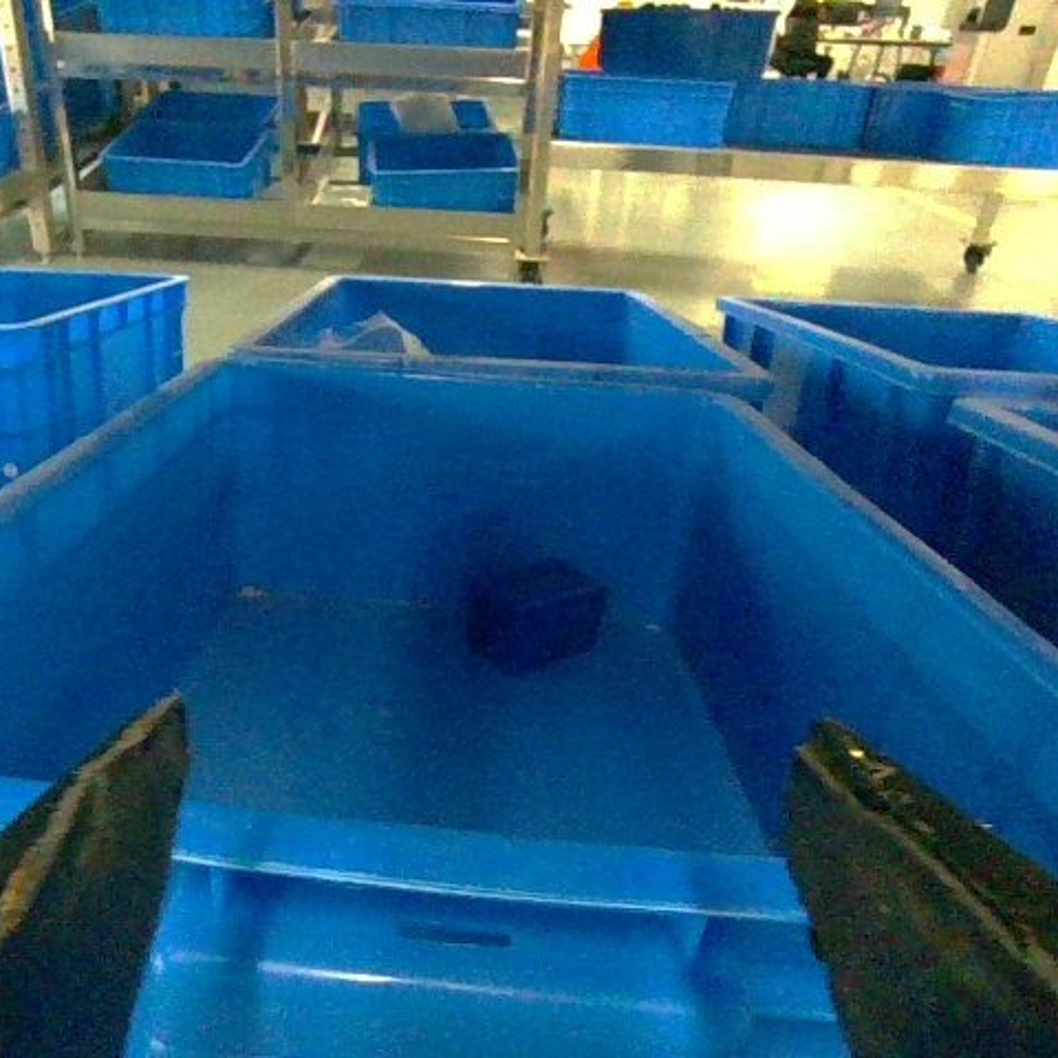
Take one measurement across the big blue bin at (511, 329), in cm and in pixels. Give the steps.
Physical size ≈ 35.7 cm
Edges: (287, 308), (732, 351)
Size in pixels = √((732 - 287)² + (351 - 308)²) = 447 px
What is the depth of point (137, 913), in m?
0.09
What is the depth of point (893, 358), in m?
0.60
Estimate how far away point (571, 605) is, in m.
0.53
